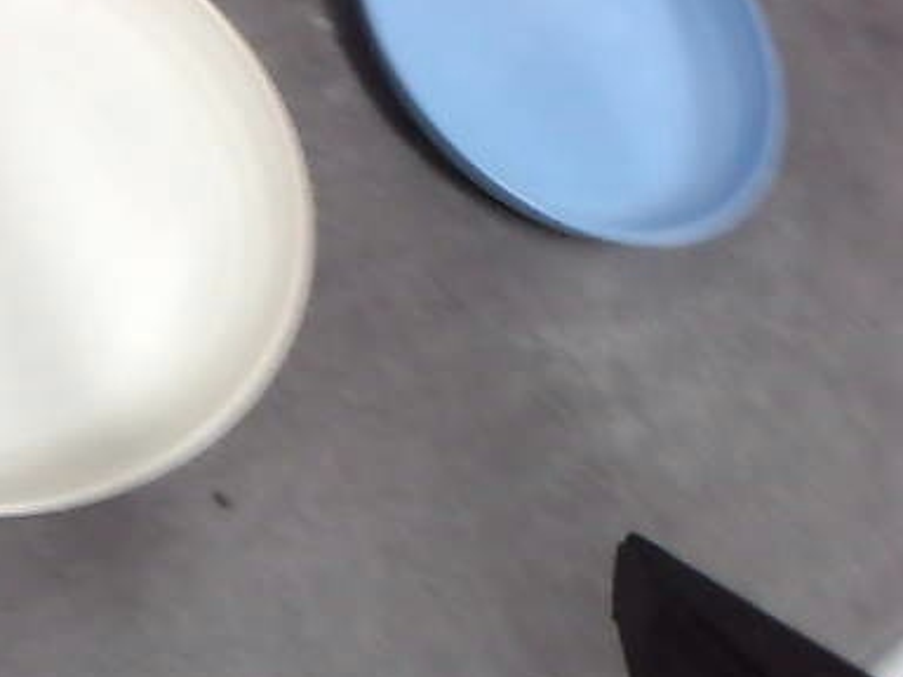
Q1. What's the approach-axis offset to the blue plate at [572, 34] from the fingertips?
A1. 36.5 centimetres

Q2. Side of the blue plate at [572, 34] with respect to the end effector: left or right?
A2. right

